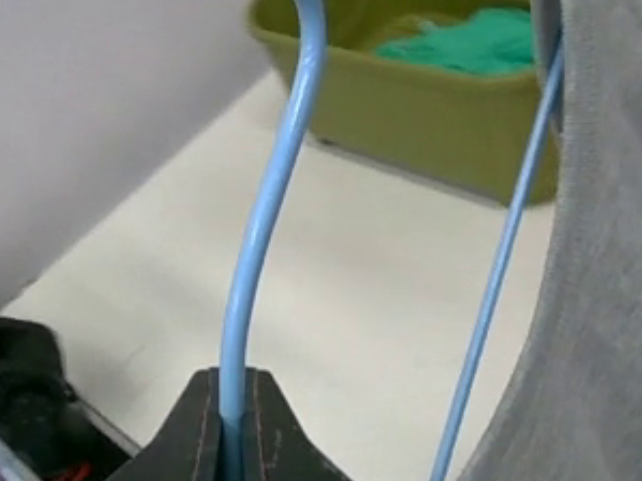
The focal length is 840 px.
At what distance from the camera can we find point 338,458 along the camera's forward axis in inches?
26.68

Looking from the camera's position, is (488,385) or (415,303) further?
(415,303)

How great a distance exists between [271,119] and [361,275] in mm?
315

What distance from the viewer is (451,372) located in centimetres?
70.9

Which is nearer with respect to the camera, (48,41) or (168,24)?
(48,41)

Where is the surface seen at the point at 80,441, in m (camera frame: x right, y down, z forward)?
(-0.213, 0.178, 0.719)

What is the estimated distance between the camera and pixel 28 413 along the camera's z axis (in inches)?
26.01

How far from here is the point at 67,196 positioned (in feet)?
3.391

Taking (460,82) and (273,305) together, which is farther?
(273,305)

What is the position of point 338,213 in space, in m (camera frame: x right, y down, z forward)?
(0.016, -0.027, 0.890)

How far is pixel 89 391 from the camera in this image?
31.87 inches

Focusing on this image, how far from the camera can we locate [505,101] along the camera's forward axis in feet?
2.345

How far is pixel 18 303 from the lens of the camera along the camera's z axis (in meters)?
0.938

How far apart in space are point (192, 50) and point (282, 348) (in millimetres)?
501

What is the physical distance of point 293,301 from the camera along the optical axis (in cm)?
81.7

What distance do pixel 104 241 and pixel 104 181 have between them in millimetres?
126

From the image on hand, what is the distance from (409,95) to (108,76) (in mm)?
425
